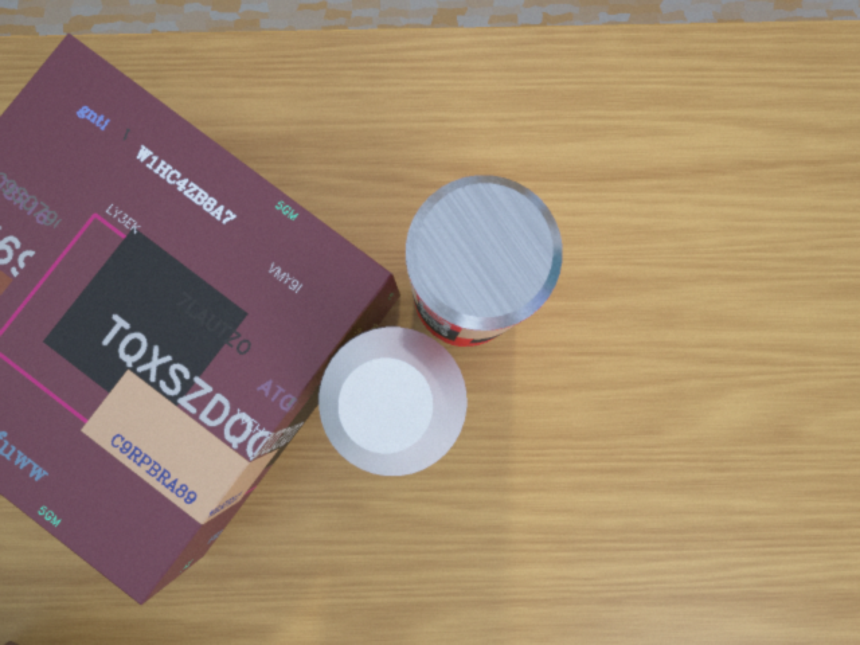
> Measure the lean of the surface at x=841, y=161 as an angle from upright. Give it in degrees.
90 degrees.
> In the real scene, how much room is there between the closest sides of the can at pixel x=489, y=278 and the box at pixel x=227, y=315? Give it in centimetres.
0.7 centimetres.
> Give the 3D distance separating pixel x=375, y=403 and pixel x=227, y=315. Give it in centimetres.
9.6 centimetres.
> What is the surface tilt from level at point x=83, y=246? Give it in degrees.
0 degrees.
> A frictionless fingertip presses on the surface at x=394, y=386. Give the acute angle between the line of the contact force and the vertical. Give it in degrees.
0 degrees.
